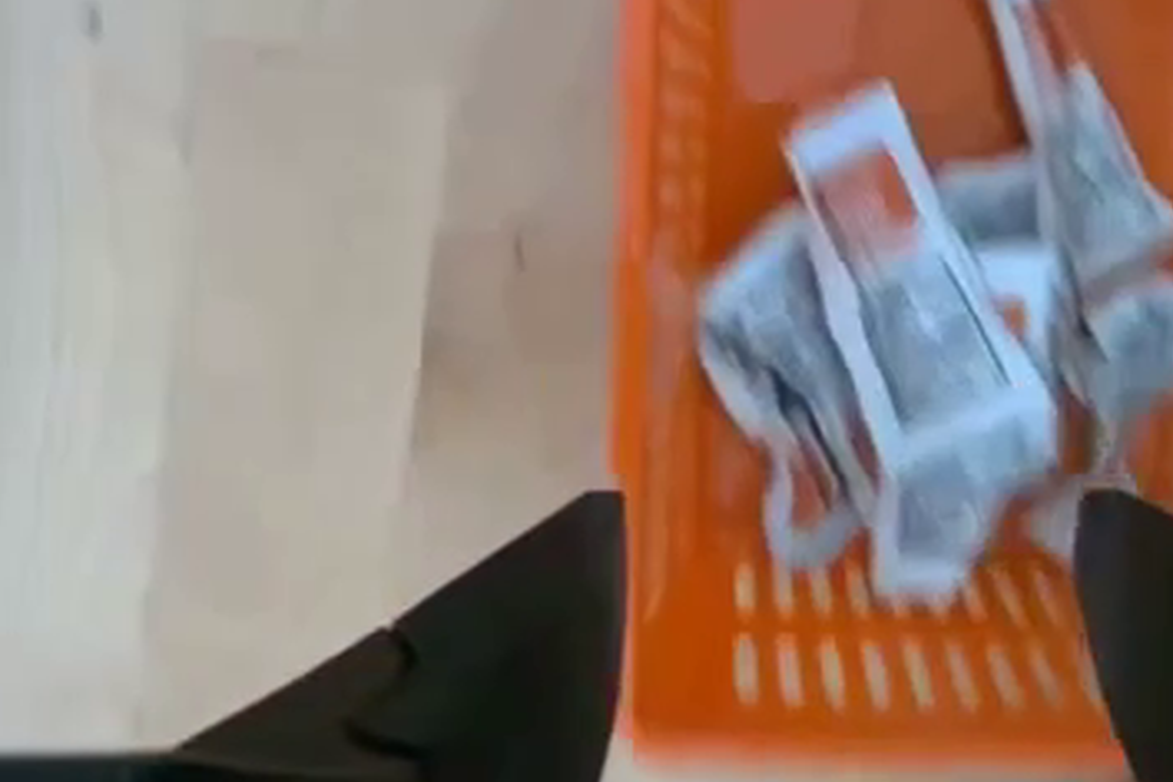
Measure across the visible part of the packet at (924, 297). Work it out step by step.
Actual span ≈ 8.4 cm
Opposite edges: (880, 84), (977, 554)
Span in the image = √((977 − 880)² + (554 − 84)²) = 480 px
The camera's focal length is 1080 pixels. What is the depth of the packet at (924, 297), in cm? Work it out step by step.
Depth = focal length × actual span / span in the image = 1080 × 8.4 / 480 = 18.9 cm
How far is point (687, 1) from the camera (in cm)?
16.6
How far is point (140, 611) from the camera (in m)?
0.211
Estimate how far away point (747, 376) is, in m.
0.193
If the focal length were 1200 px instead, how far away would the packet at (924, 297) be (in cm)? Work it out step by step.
Depth = focal length × actual span / span in the image = 1200 × 8.4 / 480 = 21.0 cm
